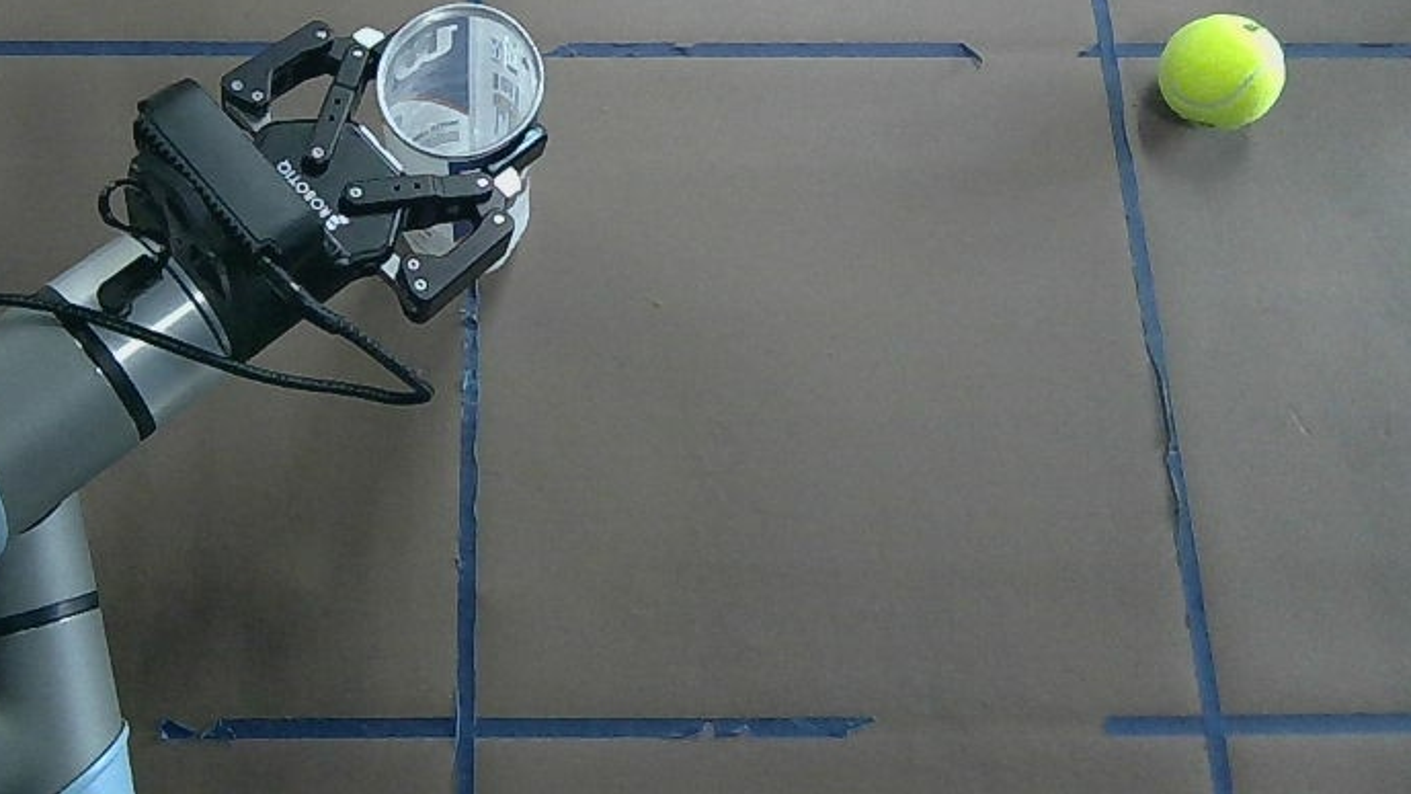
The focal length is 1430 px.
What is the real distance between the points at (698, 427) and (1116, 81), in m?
0.35
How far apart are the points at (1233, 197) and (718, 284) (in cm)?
31.6
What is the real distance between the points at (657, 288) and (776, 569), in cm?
17.2
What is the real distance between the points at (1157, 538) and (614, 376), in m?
0.31
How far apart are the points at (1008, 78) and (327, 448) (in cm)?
47.5
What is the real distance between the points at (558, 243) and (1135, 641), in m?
0.38
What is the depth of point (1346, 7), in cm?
91.1
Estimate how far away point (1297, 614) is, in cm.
78.4
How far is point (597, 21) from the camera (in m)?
0.90
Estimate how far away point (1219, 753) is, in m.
0.76
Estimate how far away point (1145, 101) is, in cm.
88.8
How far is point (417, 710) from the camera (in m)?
0.76
